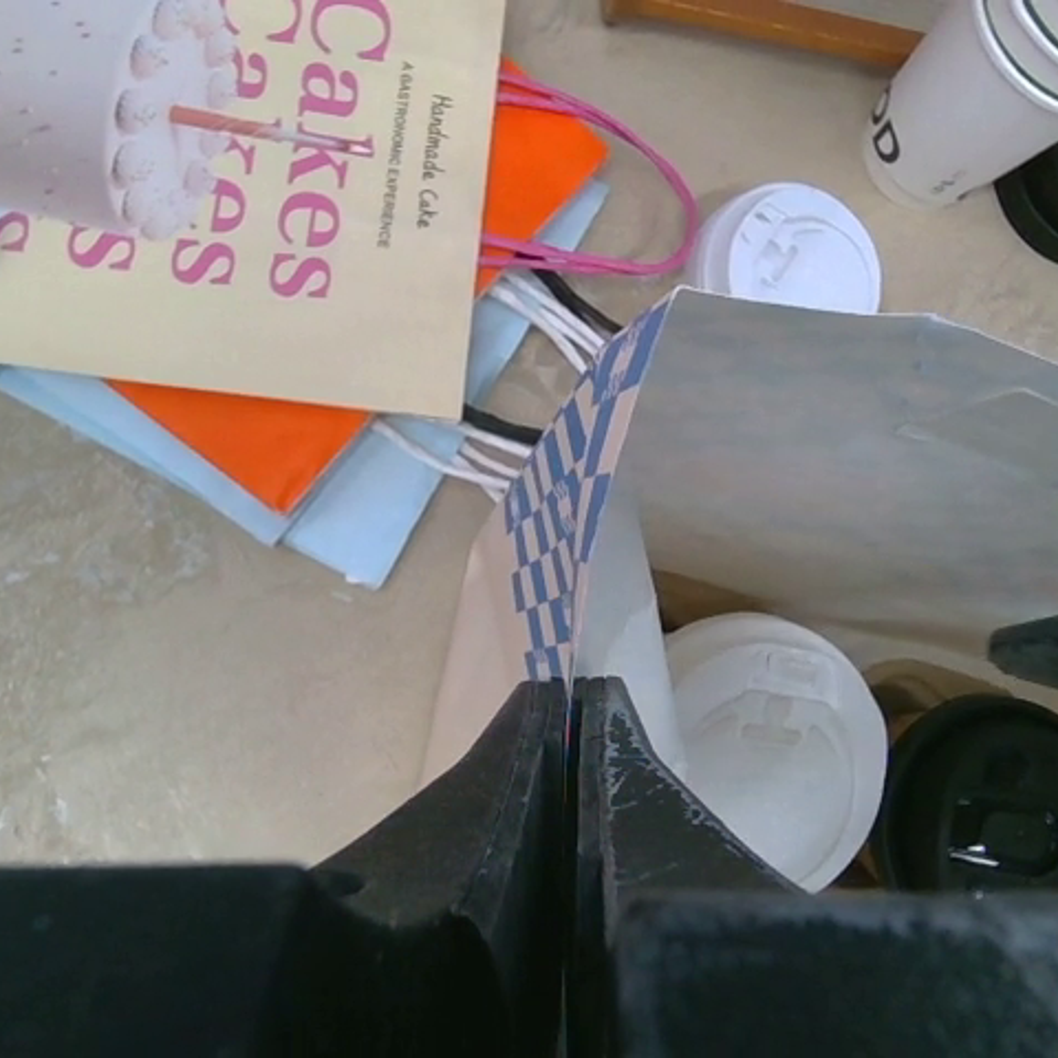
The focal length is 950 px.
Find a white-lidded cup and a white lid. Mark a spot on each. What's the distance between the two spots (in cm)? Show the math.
White-lidded cup: at (964, 120), depth: about 40.5 cm
White lid: at (783, 247), depth: about 41.6 cm
Offset in the image plane: about 9.2 cm
Depth offset = 41.6 - 40.5 = 1.1 cm
Distance = sqrt(offset in the image plane^2 + depth offset^2) = sqrt(9.2^2 + 1.1^2) = 9.3 cm
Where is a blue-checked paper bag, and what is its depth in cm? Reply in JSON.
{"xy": [887, 474], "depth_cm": 20.4}
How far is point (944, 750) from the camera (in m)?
0.298
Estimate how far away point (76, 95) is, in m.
0.343
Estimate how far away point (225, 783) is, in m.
0.345
